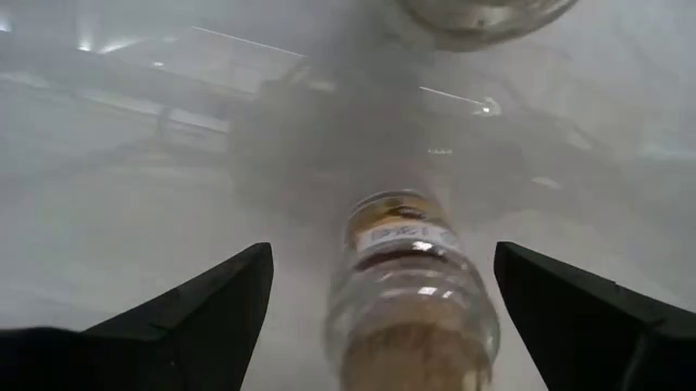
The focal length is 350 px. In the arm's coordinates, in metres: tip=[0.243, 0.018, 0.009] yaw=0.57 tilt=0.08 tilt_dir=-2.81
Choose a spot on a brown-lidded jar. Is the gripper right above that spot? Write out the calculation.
Brown-lidded jar: at (411, 285)
Going straight down, the gripper lands at: (388, 256)
Error right in the image ≈ 0.004 m
Error up in the image ≈ 0.012 m (as if seen from straight overhead; perspective puts the point's pixel below the landing spot)
Image right, in the arm's axes = (cos(yaw), sin(yaw)) = (cos(0.57), sin(0.57)) = (0.842, 0.540)
Image up, in the arm's axes = (-sin(yaw), cos(yaw)) = (-0.540, 0.842)
Move = error right × image right + error up × image up = 0.004 × (0.842, 0.540) + 0.012 × (-0.540, 0.842) = (-0.003, 0.012) m
Goal = tip + move = (0.243, 0.018) + (-0.003, 0.012) = (0.240, 0.030) m
Distance to move = √((-0.003)² + 0.012²) = 0.012 m
Lined up (within 0.02 m)? 0.012 < 0.02, so yes
